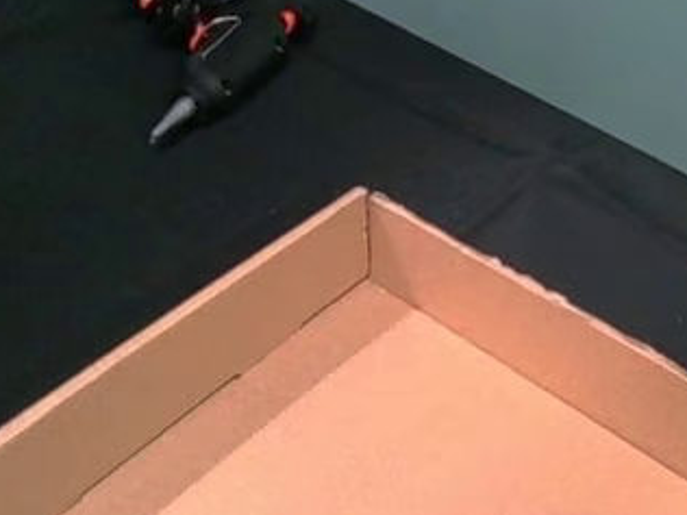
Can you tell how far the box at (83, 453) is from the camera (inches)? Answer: 9.8 in
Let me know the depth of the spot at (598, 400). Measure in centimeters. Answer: 26.7 cm
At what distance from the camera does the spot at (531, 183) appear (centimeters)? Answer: 36.7 cm
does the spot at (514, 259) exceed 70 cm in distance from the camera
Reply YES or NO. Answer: NO
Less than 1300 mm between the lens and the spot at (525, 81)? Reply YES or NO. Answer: YES
